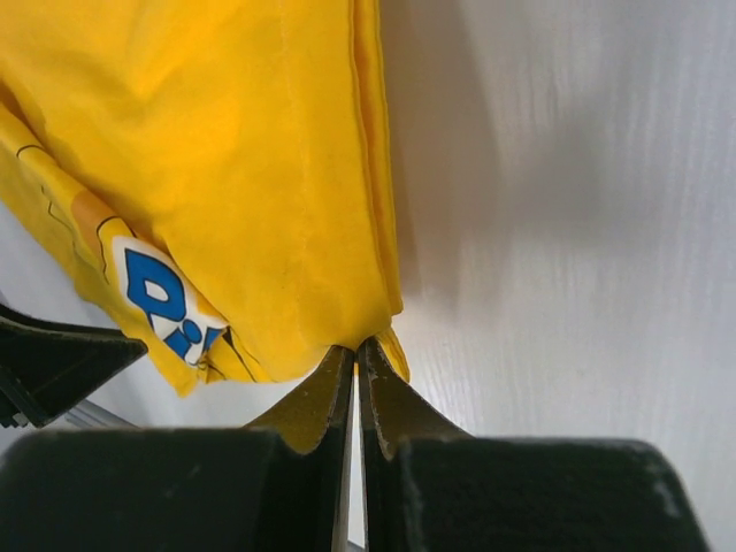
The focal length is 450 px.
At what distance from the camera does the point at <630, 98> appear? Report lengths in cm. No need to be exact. 12 centimeters
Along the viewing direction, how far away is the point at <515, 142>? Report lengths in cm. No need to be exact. 14 centimeters
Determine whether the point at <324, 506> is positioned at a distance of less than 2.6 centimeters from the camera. no
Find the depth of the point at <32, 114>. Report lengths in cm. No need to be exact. 28 centimeters
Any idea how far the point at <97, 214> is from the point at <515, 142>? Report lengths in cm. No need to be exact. 25 centimeters
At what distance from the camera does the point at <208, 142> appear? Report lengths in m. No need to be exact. 0.20 meters
